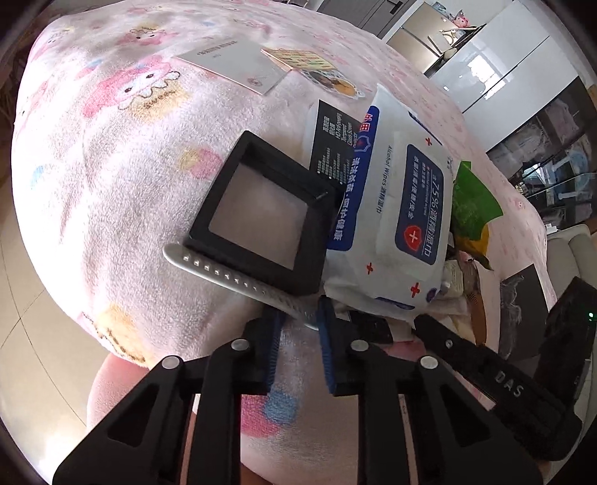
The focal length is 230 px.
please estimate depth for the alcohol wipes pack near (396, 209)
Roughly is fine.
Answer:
Roughly 12 cm.
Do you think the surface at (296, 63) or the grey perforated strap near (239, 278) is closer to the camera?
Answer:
I'd say the grey perforated strap near (239, 278).
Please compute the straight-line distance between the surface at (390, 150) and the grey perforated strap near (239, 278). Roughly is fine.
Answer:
My estimate is 12 cm.
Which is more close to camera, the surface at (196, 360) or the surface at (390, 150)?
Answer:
The nearer one is the surface at (196, 360).
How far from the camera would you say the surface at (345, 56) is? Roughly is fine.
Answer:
Around 36 cm.
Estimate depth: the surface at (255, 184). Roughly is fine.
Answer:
That's 12 cm.
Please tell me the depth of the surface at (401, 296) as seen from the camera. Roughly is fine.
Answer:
Looks like 13 cm.
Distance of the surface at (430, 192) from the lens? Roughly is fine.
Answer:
Close to 13 cm.
